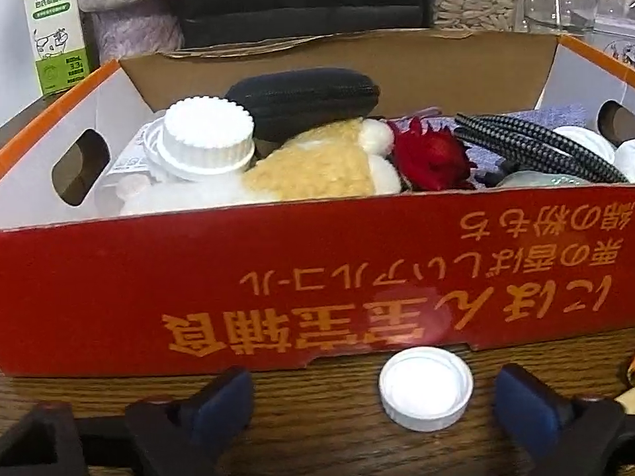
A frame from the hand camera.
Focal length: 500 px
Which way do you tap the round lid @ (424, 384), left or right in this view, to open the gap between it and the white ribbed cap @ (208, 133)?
right
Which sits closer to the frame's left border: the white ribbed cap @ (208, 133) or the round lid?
the white ribbed cap
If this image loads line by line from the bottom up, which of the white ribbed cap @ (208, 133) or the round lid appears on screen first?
the round lid
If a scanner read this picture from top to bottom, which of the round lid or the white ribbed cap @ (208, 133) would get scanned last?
the round lid
